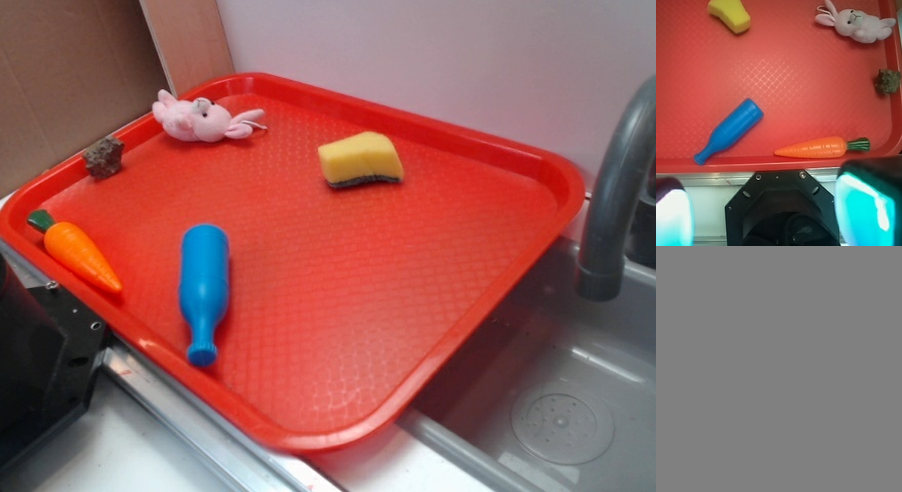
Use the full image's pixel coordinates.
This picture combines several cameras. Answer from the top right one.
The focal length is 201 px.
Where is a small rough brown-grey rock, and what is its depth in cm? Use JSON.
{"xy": [889, 81], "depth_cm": 26.8}
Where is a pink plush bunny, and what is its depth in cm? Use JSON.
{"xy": [857, 24], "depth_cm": 27.6}
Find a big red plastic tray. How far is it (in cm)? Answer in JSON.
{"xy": [672, 92], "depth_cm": 29.0}
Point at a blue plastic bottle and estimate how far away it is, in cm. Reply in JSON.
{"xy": [729, 129], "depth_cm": 26.0}
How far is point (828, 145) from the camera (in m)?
0.266
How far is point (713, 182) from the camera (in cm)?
28.7
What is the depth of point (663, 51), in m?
0.294
